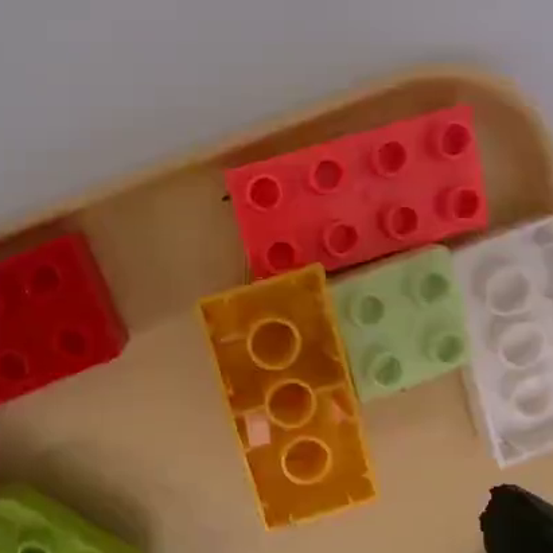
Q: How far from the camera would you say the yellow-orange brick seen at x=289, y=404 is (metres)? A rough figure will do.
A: Depth: 0.13 m.
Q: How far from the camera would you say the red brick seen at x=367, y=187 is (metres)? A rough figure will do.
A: Depth: 0.13 m.
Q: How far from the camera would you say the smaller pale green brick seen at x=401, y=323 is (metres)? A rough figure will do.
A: Depth: 0.13 m.
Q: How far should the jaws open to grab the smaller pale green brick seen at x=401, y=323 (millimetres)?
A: Something like 32 mm.
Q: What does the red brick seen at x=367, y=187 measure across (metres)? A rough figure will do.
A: roughly 0.03 m
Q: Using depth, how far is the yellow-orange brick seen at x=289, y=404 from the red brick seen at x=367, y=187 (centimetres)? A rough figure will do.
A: Somewhere around 6 cm.
